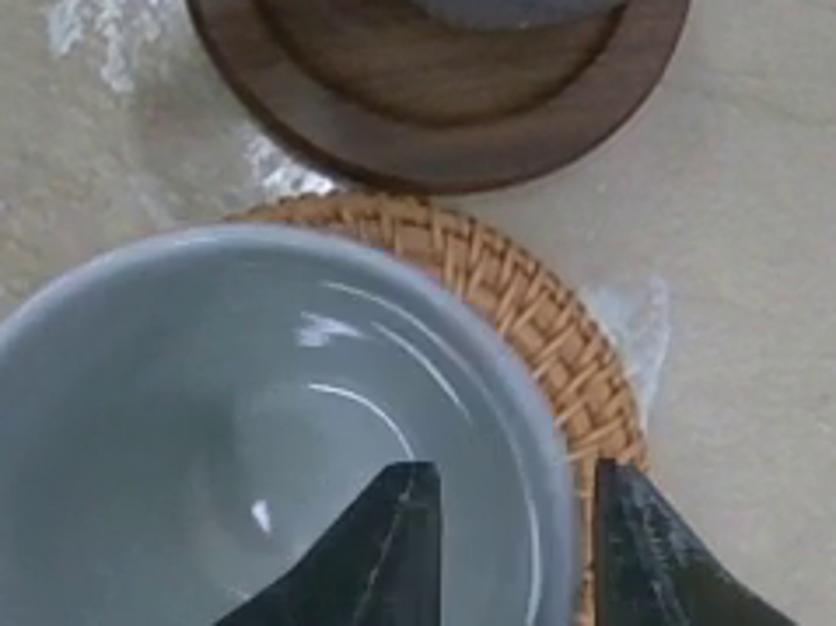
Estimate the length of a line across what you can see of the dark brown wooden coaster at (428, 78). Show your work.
Real size ~ 7.5 cm
Opposite edges: (213, 67), (653, 90)
Size in pixels = sqrt((653 - 213)**2 + (90 - 67)**2) = 441 px
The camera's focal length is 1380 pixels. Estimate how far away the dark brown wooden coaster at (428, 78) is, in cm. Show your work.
Distance = focal length * real size / size in pixels = 1380 * 7.5 / 441 = 23.5 cm
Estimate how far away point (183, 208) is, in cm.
23.4
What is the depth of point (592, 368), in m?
0.24
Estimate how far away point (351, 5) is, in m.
0.23
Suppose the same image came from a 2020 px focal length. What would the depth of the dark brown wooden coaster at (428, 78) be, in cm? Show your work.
Distance = focal length * real size / size in pixels = 2020 * 7.5 / 441 = 34.4 cm
